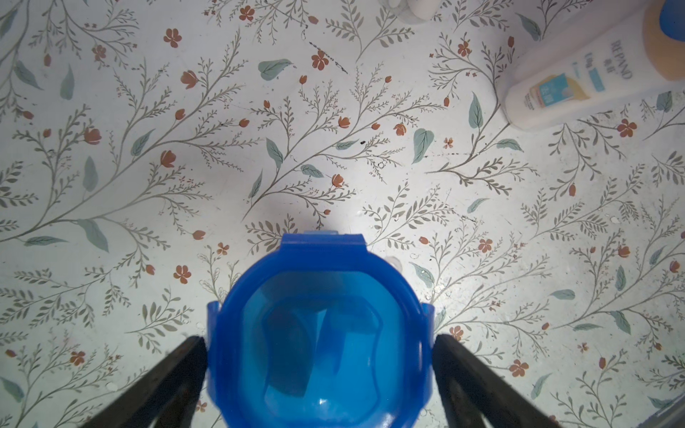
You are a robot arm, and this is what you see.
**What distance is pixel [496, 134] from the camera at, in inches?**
9.2in from the camera.

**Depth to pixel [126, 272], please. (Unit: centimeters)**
23.1cm.

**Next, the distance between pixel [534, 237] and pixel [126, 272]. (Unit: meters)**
~0.401m

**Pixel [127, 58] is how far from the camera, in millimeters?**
The depth is 225mm.

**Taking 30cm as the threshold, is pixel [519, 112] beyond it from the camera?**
no

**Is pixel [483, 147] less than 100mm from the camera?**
no

